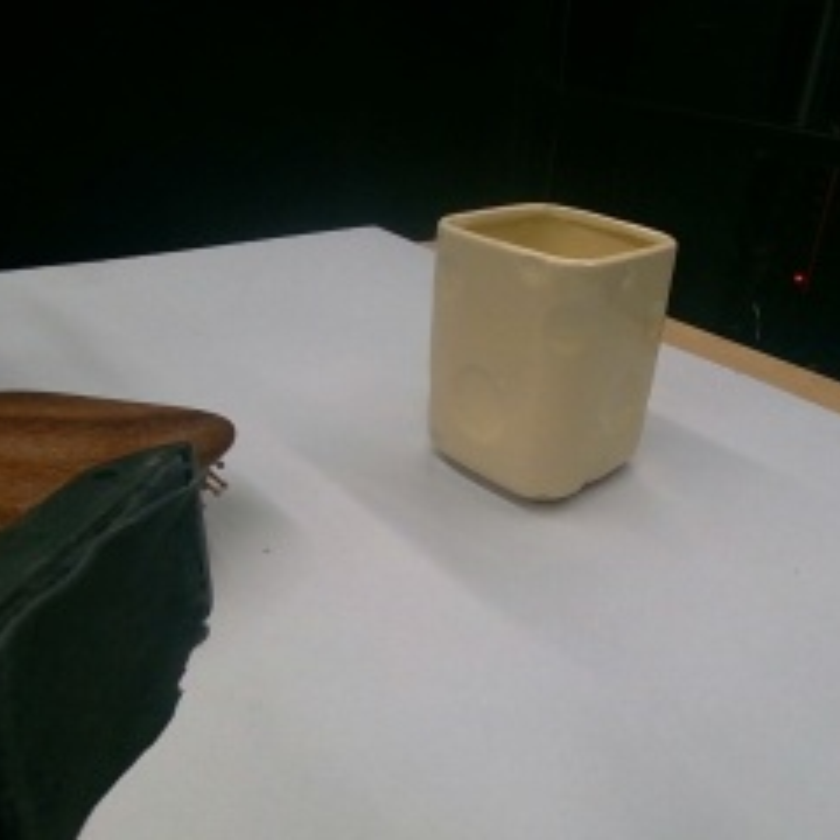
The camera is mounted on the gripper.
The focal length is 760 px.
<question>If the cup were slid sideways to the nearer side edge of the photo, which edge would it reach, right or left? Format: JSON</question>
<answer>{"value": "right"}</answer>
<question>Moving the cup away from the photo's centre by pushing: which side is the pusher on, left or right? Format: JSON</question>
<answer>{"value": "left"}</answer>
